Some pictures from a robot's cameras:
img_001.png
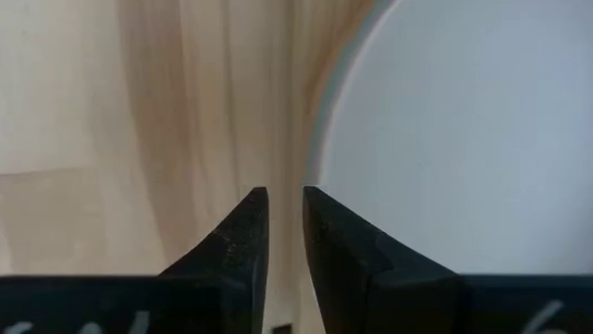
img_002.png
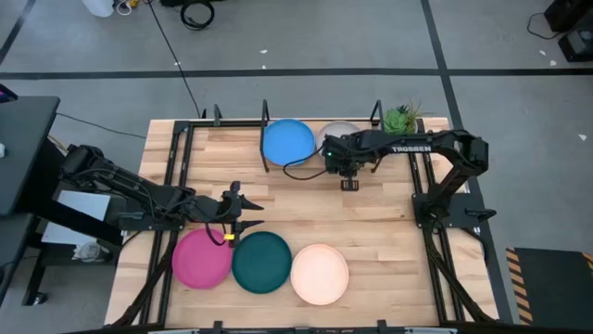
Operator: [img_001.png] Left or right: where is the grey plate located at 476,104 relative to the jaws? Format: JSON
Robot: {"estimate": "right"}
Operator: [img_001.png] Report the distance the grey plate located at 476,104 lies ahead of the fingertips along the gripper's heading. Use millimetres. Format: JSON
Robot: {"estimate_mm": 97}
